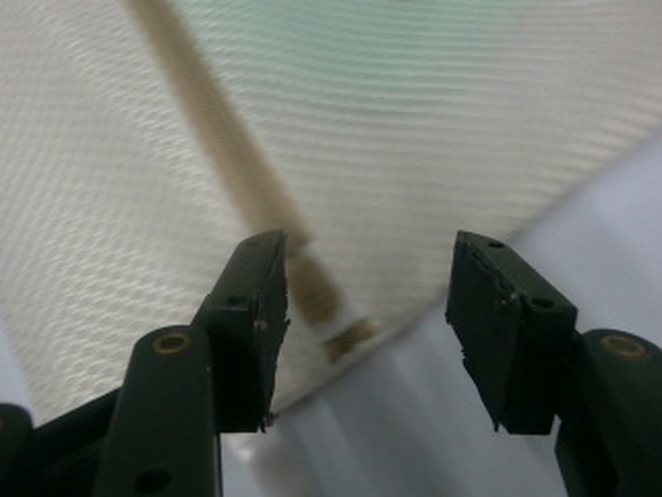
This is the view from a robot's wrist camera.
[request] Camera-to-surface at (443, 460) range?
[reply] roughly 12.2 centimetres
[request] The surface at (528, 100) closer than 30 centimetres to the lens?
[reply] yes
[request] distance camera the surface at (34, 121)
[reply] roughly 15.3 centimetres
